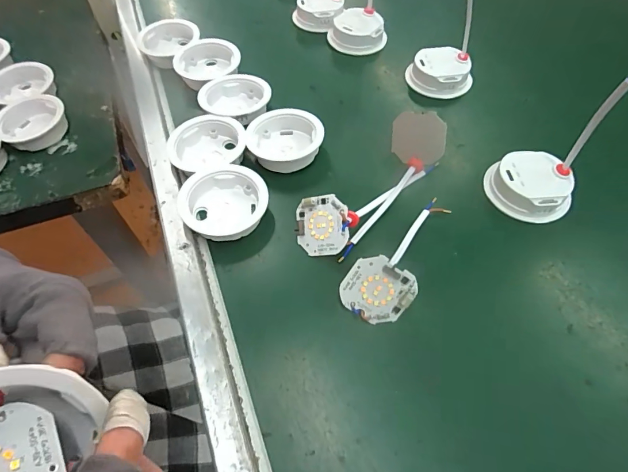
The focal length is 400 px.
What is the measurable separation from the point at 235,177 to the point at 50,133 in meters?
0.237

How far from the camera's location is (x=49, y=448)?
0.496 feet

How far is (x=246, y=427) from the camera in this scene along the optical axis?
0.255 m

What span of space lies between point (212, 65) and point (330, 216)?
280 mm

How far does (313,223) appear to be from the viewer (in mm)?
323

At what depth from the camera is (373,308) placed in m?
0.286

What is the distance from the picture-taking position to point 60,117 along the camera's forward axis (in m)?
0.437

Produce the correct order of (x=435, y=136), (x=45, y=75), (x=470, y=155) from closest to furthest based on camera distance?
(x=435, y=136)
(x=45, y=75)
(x=470, y=155)

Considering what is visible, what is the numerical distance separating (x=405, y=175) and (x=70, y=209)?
1.110 feet

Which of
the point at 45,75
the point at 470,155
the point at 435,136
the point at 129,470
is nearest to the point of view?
the point at 129,470

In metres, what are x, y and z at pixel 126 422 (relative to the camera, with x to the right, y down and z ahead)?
(-0.071, 0.071, 0.151)

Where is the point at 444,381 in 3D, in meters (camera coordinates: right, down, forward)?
(0.356, 0.397, 1.088)

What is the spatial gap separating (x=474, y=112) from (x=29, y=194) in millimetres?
1778

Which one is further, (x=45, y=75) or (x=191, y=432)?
(x=45, y=75)

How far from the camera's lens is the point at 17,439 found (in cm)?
15.0

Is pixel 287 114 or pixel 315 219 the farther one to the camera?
pixel 287 114

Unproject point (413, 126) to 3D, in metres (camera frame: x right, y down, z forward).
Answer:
(0.092, -0.101, 0.368)

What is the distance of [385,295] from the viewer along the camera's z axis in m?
0.282

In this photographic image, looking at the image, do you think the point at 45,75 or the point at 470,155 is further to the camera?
the point at 470,155

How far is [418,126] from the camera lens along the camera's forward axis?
366 mm

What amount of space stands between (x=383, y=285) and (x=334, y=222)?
0.211 ft

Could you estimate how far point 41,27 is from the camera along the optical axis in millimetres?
573

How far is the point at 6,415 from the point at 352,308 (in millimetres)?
200
